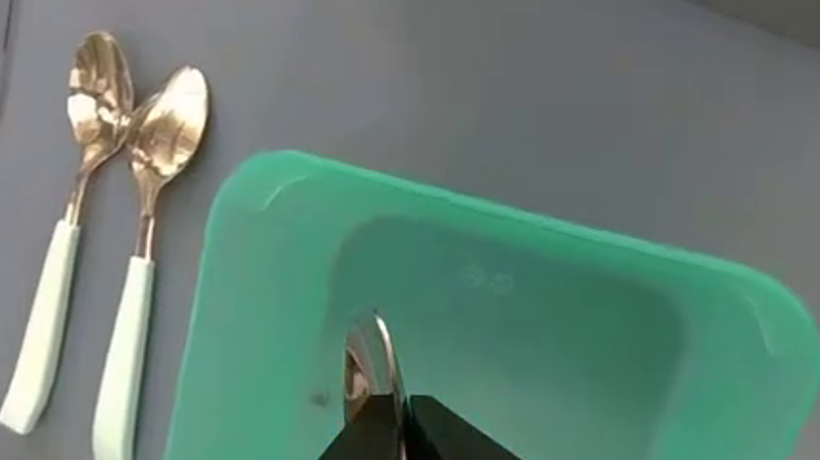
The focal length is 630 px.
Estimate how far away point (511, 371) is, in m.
0.19
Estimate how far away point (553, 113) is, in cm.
18.0
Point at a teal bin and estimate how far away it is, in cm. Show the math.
Location: (740, 346)
Edges: (185, 344), (784, 458)
Size in the image = √((784 − 185)² + (458 − 344)²) = 610 px
Actual size ≈ 16.5 cm
Depth = focal length × actual size / size in the image = 630 × 16.5 / 610 = 17.0 cm
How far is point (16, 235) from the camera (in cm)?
25.1
